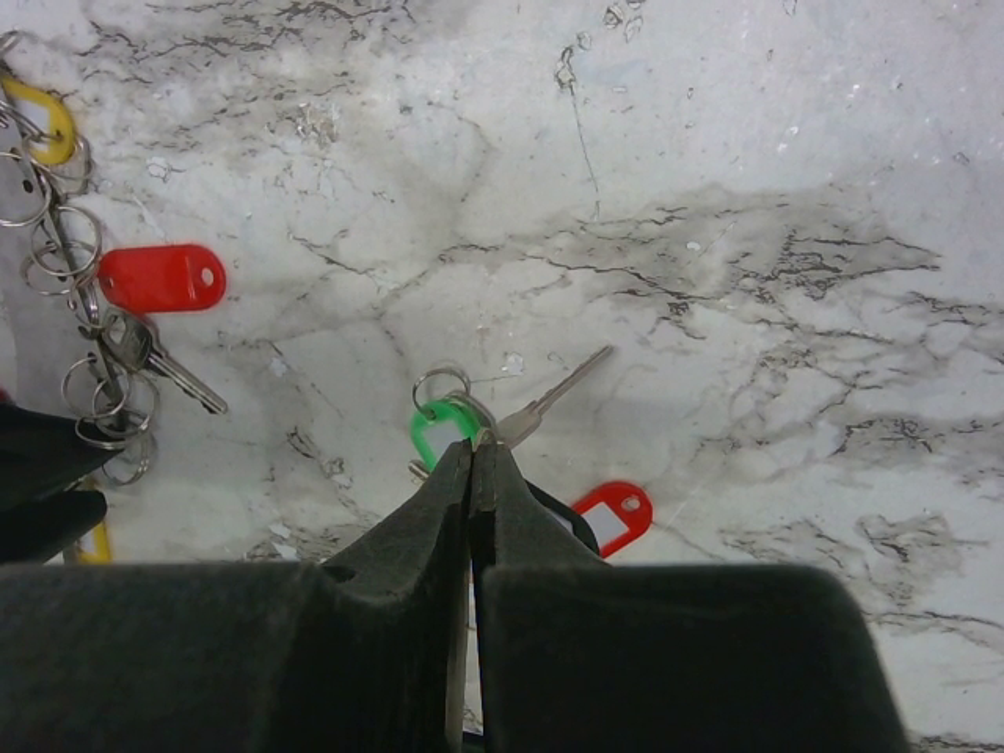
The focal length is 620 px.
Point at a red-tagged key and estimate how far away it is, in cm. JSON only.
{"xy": [151, 278], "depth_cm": 20.8}
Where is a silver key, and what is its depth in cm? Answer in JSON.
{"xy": [521, 424], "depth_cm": 19.6}
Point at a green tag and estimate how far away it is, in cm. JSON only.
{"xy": [444, 422], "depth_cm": 20.1}
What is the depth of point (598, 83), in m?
0.162
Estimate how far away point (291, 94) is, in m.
0.179
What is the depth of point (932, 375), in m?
0.170
